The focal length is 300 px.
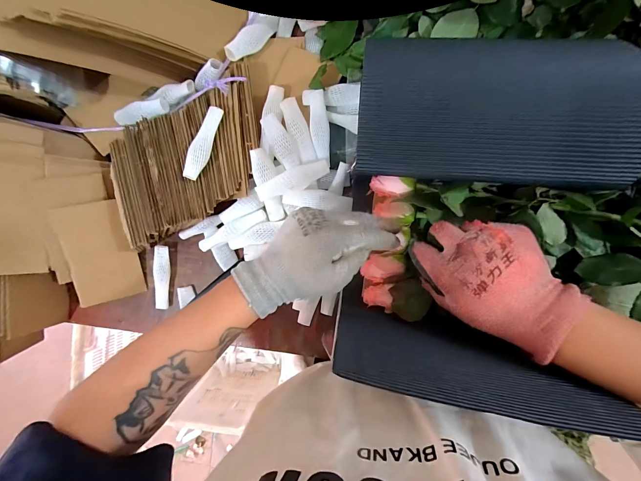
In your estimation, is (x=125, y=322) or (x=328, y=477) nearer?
(x=328, y=477)

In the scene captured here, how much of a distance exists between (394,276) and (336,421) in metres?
0.155

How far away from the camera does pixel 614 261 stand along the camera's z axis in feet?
0.892

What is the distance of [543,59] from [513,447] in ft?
1.029

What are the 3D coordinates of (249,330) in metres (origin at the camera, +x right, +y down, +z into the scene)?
(-0.103, 0.131, 0.439)

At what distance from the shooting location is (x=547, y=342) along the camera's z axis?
0.216 m

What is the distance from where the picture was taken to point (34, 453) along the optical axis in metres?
0.196

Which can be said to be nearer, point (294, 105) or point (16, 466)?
point (16, 466)

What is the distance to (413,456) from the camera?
7.43 inches

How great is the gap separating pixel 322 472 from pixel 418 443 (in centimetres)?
6.6

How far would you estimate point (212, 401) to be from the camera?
1.130 meters

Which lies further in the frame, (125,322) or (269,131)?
(125,322)

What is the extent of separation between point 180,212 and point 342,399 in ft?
0.950

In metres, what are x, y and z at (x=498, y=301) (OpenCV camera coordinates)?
(0.132, 0.045, 0.225)

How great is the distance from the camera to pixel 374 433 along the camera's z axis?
0.684 feet

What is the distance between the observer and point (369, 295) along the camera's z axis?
33.5cm

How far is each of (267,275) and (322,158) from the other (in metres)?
0.183

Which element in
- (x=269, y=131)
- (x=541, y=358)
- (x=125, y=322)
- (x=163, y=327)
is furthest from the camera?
(x=125, y=322)

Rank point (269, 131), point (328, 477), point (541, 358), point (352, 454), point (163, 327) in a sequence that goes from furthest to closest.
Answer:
point (269, 131), point (163, 327), point (541, 358), point (352, 454), point (328, 477)

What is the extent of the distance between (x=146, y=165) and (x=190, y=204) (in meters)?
0.074

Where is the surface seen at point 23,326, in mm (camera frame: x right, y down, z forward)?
(-412, 120, 419)

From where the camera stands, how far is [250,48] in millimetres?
386

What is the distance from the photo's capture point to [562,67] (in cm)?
25.3
